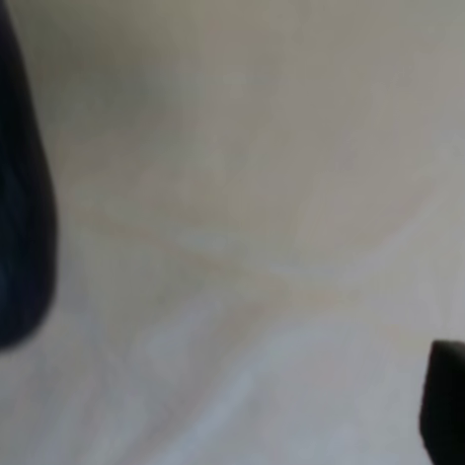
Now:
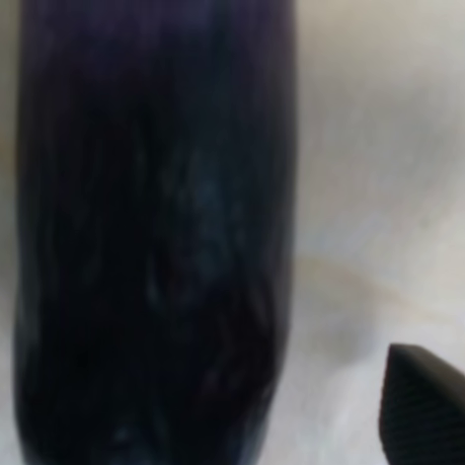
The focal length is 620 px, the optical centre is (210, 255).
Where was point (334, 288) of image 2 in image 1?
[121, 222]
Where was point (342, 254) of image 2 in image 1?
[122, 198]
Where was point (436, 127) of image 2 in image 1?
[166, 114]
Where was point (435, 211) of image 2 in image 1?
[176, 168]
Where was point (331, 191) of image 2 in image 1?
[107, 155]
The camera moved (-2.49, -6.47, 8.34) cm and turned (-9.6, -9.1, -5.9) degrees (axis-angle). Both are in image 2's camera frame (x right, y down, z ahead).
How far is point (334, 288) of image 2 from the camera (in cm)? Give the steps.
Same point in image 1: (121, 222)
Lens distortion: small
With the camera's turn undone = (121, 222) rotated by (9.6, 9.1, 5.9) degrees = (229, 113)
Shift in y = 113 - 288 = -175 px
Pixels from centre = 113 - 255 = -142 px
Depth = (focal length × move down - pixels from centre × move ahead) / shift = (620 × (-6.47) - (-142) × 8.34) / (-175) = (-4011.4 - (-1184.28)) / (-175) = -2827.12 / (-175) = 16.2 cm
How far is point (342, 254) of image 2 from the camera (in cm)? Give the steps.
Same point in image 1: (122, 198)
Lens distortion: small
With the camera's turn undone = (122, 198) rotated by (9.6, 9.1, 5.9) degrees = (232, 88)
Shift in y = 88 - 254 = -166 px
Pixels from centre = 88 - 255 = -167 px
Depth = (focal length × move down - pixels from centre × move ahead) / shift = (620 × (-6.47) - (-167) × 8.34) / (-166) = (-4011.4 - (-1392.78)) / (-166) = -2618.62 / (-166) = 15.8 cm
